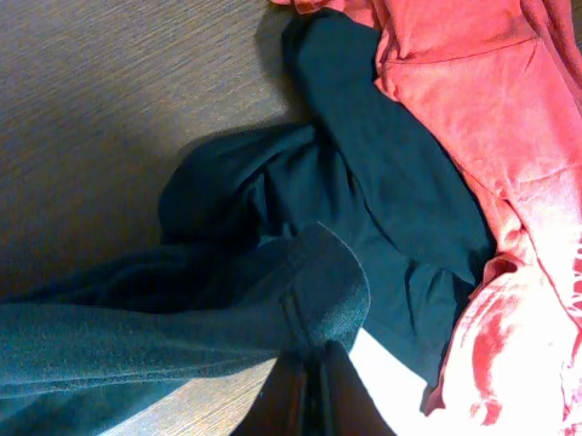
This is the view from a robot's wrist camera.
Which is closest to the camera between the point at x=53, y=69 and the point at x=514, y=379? The point at x=53, y=69
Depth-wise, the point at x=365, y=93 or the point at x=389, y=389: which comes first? The point at x=365, y=93
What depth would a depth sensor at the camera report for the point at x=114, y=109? 30.0 cm
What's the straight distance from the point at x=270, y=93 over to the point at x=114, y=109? 11.8 cm
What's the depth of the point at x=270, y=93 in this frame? 31.5 cm
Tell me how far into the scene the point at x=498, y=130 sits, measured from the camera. 31.6 cm
